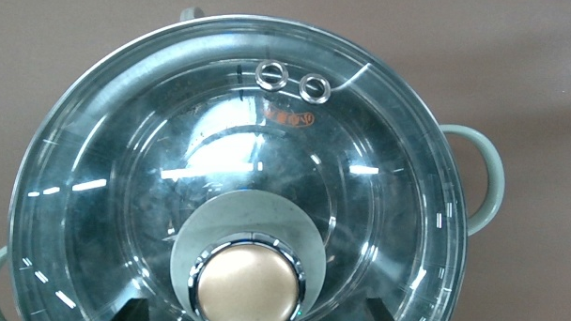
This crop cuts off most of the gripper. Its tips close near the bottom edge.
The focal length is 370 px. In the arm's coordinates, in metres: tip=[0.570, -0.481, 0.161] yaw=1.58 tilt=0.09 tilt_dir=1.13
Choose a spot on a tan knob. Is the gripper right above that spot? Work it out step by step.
Tan knob: pixel (249, 289)
Where the gripper would land: (257, 305)
Offset right in the image ≈ -0.003 m
Offset up in the image ≈ 0.020 m
Image right, in the arm's axes = (cos(yaw), sin(yaw)) = (cos(1.58), sin(1.58)) = (-0.009, 1.000)
Image up, in the arm's axes = (-sin(yaw), cos(yaw)) = (-1.000, -0.009)
Move = offset right × image right + offset up × image up = -0.003 × (-0.009, 1.000) + 0.020 × (-1.000, -0.009) = (-0.020, -0.003) m
Target = tip + move = (0.570, -0.481) + (-0.020, -0.003) = (0.550, -0.484) m
Length of the move = √((-0.020)² + (-0.003)²) = 0.02022 m
Lined up (within 0.02 m)? 0.02022 ≥ 0.02, so no
